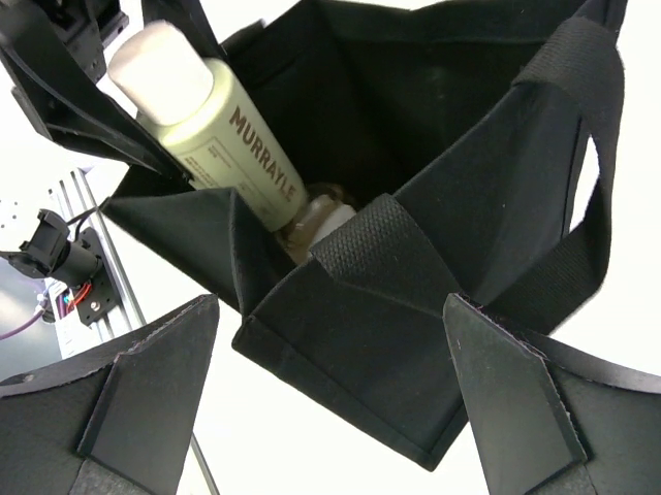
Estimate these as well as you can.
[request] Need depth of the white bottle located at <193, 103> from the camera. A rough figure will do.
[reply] 23 centimeters
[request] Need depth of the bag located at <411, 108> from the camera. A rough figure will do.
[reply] 34 centimeters
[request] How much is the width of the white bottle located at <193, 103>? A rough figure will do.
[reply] 6 centimeters
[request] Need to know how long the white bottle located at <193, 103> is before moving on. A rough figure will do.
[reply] 16 centimeters
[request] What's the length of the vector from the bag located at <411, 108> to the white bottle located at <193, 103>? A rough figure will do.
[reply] 18 centimeters
